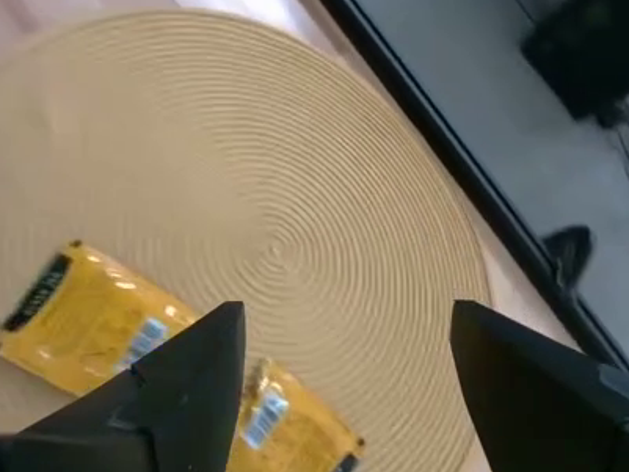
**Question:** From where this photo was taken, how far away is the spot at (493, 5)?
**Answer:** Depth: 251.7 centimetres.

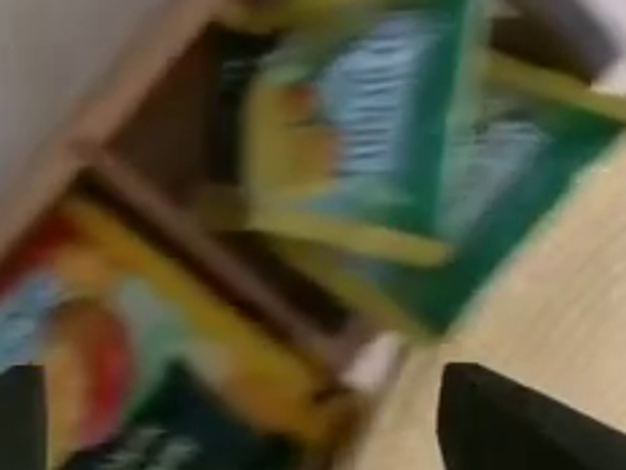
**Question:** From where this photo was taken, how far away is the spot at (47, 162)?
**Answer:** Depth: 16.0 centimetres.

